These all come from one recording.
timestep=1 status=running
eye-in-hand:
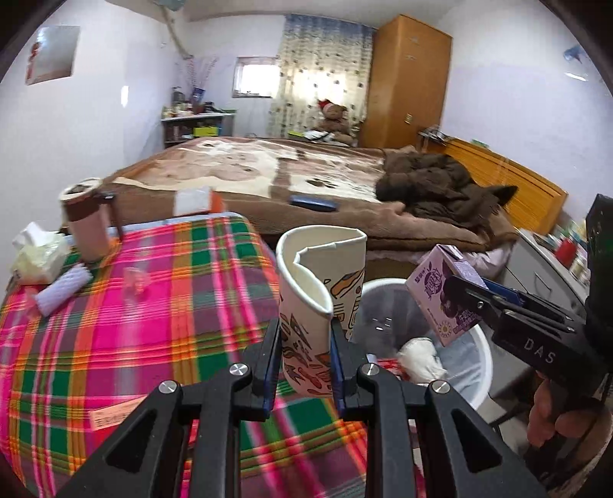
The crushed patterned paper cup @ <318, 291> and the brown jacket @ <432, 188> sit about 86.0 centimeters from each other.
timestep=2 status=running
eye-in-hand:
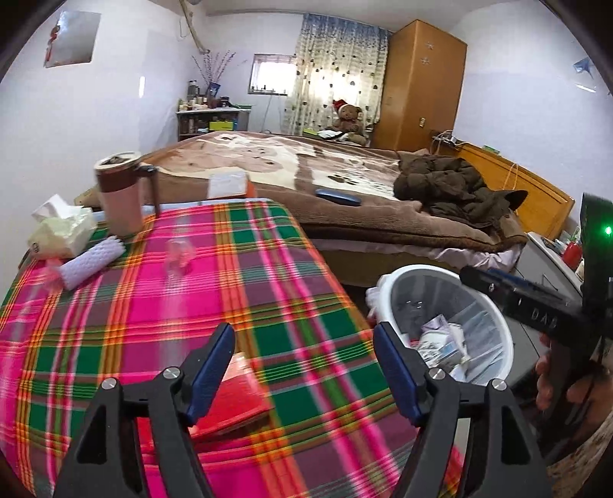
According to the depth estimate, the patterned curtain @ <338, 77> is 192.5 centimeters from the camera.
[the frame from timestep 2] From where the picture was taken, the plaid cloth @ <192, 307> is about 23.9 centimeters away.
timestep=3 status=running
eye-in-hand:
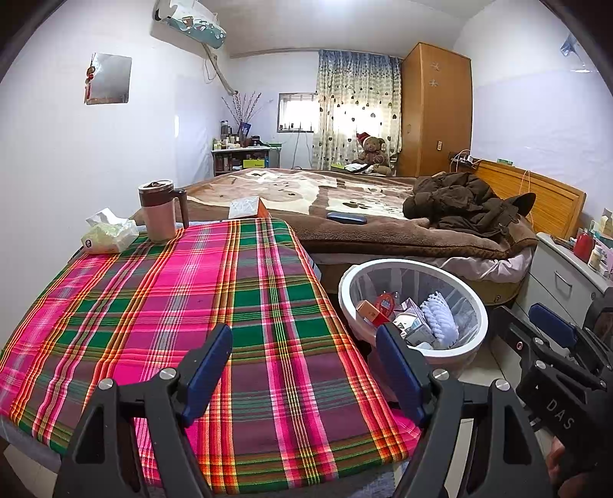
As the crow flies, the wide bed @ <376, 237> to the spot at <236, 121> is 263.7 centimeters.
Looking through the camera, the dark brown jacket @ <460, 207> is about 77.2 centimeters away.
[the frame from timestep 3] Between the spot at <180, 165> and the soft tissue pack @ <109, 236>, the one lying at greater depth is the spot at <180, 165>.
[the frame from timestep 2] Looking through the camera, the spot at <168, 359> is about 18.5 centimeters away.
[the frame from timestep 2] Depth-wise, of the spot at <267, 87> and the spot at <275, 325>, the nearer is the spot at <275, 325>.
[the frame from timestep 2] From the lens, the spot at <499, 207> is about 70.2 centimeters away.
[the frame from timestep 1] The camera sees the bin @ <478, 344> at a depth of 26.3 centimeters.
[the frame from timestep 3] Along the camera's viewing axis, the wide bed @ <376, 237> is 68.8 centimeters out.
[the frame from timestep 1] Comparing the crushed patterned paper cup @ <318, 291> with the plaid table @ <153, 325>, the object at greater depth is the plaid table.
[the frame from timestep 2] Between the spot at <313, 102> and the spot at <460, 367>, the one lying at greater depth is the spot at <313, 102>.
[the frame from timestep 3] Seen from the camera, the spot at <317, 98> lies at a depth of 224.5 centimeters.
